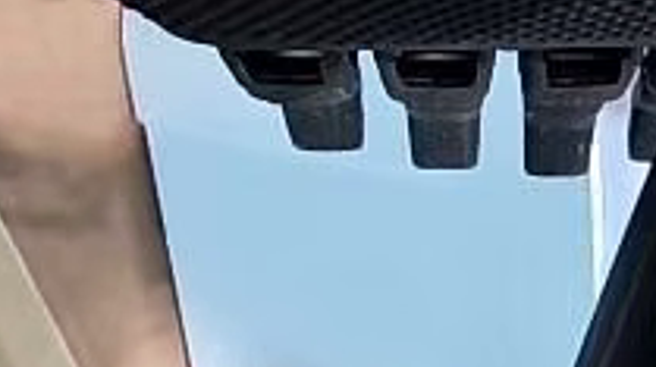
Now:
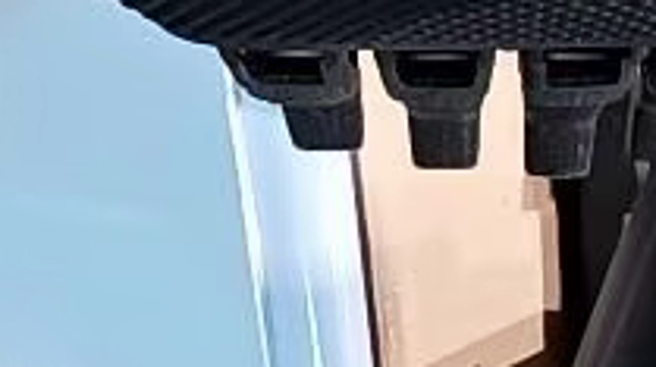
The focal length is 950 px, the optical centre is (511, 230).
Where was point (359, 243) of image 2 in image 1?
hidden
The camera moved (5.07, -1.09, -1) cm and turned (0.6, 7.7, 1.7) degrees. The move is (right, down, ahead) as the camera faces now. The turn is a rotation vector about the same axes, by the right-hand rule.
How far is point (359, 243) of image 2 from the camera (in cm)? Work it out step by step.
Match in image 1: hidden, so can't triangulate
Depth ≈ 26.3 cm
